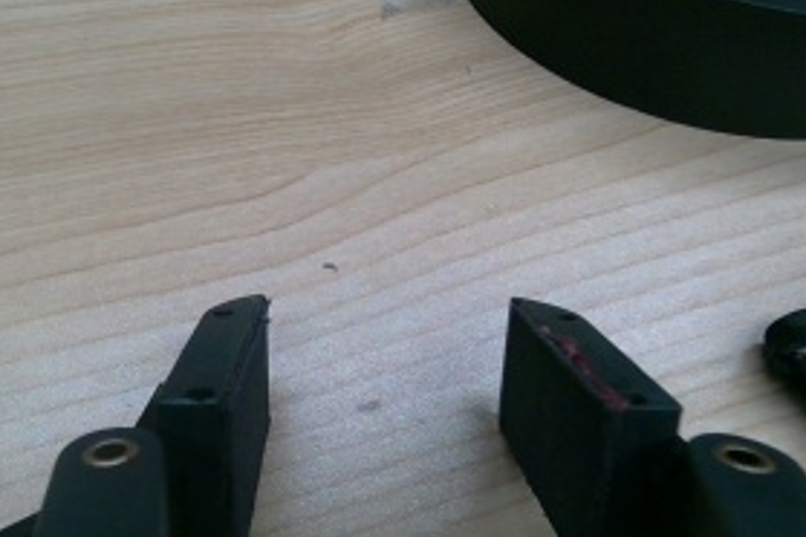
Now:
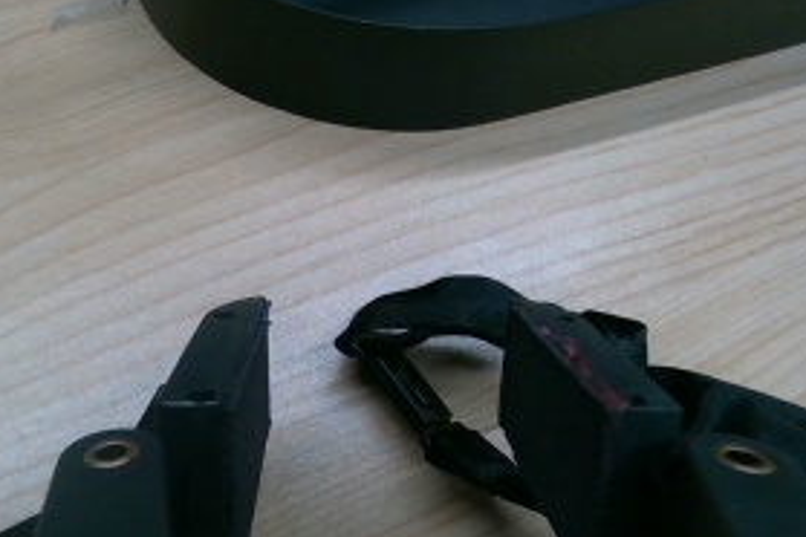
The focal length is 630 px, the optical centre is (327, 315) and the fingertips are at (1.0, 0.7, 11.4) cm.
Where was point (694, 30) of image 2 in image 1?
out of view
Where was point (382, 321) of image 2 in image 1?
out of view
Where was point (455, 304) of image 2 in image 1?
out of view
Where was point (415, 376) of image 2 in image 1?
out of view
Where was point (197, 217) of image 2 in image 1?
[564, 211]
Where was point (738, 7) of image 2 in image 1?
out of view
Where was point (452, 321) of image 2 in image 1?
out of view
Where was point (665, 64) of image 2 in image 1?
out of view
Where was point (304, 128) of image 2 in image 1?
[658, 128]
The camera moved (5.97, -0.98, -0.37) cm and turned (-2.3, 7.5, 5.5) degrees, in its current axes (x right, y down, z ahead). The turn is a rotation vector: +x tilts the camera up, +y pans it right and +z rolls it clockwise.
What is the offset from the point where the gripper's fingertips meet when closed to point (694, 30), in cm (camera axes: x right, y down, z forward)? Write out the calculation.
Same point in image 1: out of view, so can't triangulate
Depth: about 16.1 cm
Right of the camera: about 9.5 cm
Down from the camera: about -7.4 cm
From the fingertips = (right, down, depth) - fingertips = (9.5, -7.4, 16.1) - (1.0, 0.7, 11.4) = (8.5, -8.1, 4.7) cm
If I closed now, would that point be between the fingertips? no
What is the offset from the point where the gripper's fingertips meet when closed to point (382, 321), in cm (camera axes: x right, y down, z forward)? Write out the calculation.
Same point in image 1: out of view, so can't triangulate
Depth: about 12.3 cm
Right of the camera = (x - centre x) * depth / focal length = (382 - 327) * 12.3 / 630 = 1.1 cm
Down from the camera = (y - centre y) * depth / focal length = (321 - 315) * 12.3 / 630 = 0.1 cm
From the fingertips = (right, down, depth) - fingertips = (1.1, 0.1, 12.3) - (1.0, 0.7, 11.4) = (0.1, -0.6, 0.9) cm
If I closed now, would that point be between the fingertips? maybe
